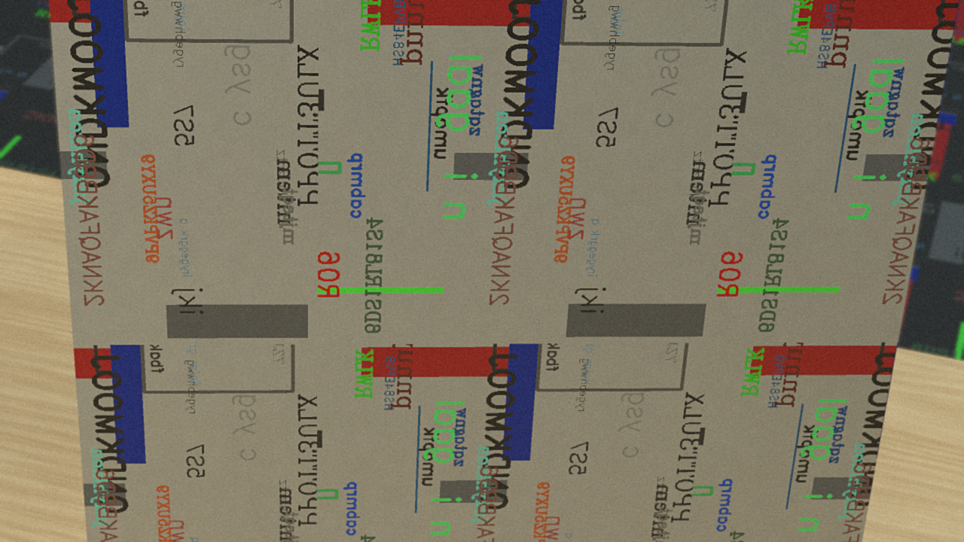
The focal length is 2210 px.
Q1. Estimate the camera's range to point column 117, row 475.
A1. 45.6 centimetres

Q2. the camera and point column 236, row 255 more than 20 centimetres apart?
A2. yep

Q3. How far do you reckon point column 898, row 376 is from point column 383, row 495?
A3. 23.0 centimetres

